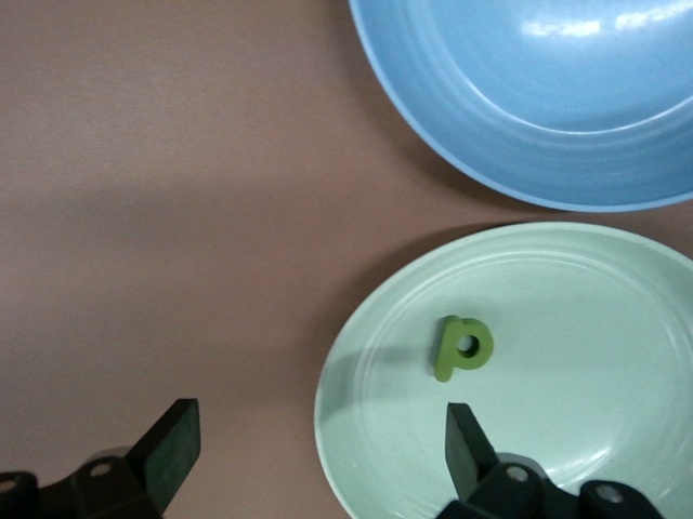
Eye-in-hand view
- Which direction of camera yaw, left or right, would take the green B-like letter farther from the middle of the image?
- Left.
- Which side of centre, left or right, is the only one the green B-like letter is present in?
- Right.
